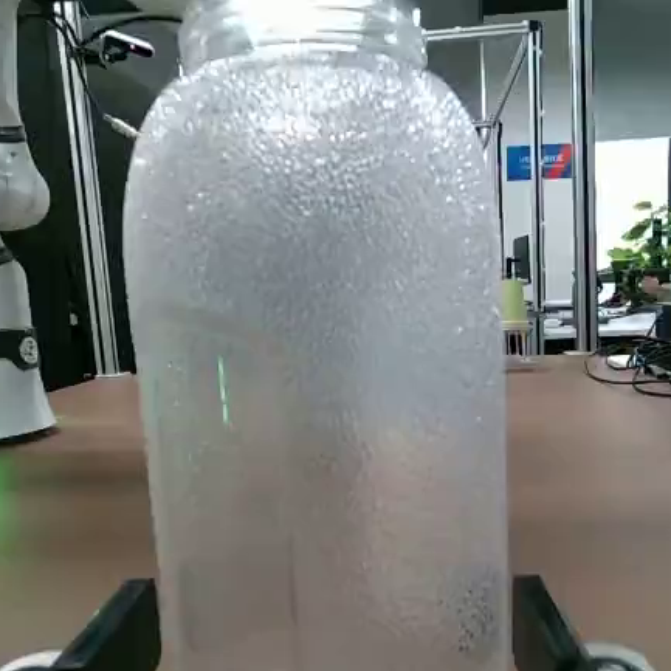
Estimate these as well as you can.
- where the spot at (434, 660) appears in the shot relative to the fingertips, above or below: below
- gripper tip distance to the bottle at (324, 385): 6.4 centimeters
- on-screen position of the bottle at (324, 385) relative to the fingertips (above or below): above
